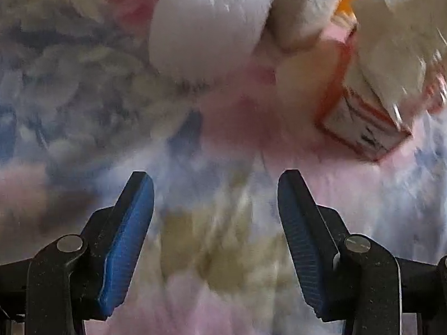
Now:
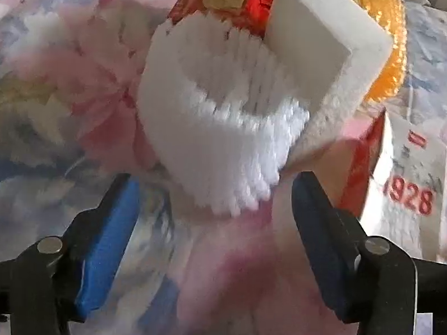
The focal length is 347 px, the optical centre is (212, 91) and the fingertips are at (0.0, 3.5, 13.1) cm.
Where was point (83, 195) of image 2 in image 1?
[120, 56]
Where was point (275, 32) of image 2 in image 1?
out of view
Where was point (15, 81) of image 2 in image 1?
out of view
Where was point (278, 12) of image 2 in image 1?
out of view
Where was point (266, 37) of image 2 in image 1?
out of view
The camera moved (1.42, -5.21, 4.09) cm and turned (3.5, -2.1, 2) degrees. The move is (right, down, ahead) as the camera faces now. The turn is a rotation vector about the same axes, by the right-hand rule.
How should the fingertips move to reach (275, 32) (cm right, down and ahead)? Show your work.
In image 1: out of view, so can't triangulate
Estimated depth ≈ 14.1 cm
Right of the camera = (x − centre x) × depth ÷ focal length = (275 − 212) × 14.1 ÷ 347 = 2.6 cm
Down from the camera = (y − centre y) × depth ÷ focal length = (32 − 91) × 14.1 ÷ 347 = -2.4 cm
From the fingertips = (right, down, depth) − fingertips = (2.6, -2.4, 14.1) − (0.0, 3.5, 13.1) = (2.6, -5.9, 1.0) cm
Between the fingers? no
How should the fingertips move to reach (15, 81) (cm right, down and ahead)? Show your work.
In image 1: out of view, so can't triangulate
Estimated depth ≈ 17.3 cm
Right of the camera ≈ -11.0 cm
Down from the camera ≈ -0.6 cm
From the fingertips = (right, down, depth) − fingertips = (-11.0, -0.6, 17.3) − (0.0, 3.5, 13.1) = (-11.0, -4.1, 4.2) cm
Between the fingers? no
